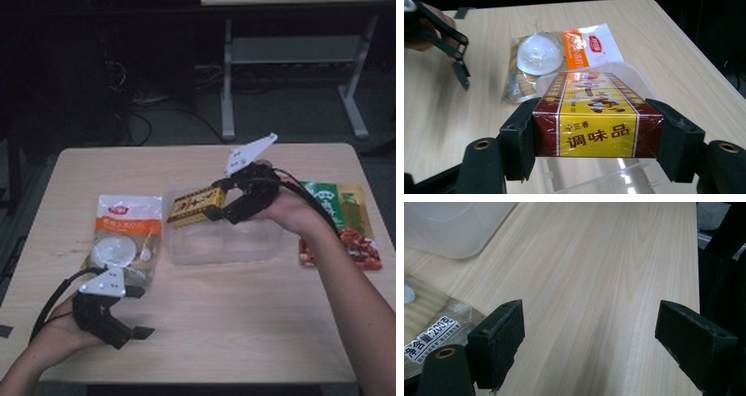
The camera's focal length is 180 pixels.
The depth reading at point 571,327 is 15.2 centimeters.
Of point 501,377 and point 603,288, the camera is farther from point 603,288.
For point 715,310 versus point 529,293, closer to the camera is point 529,293.
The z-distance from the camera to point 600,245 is 20.2 centimeters.
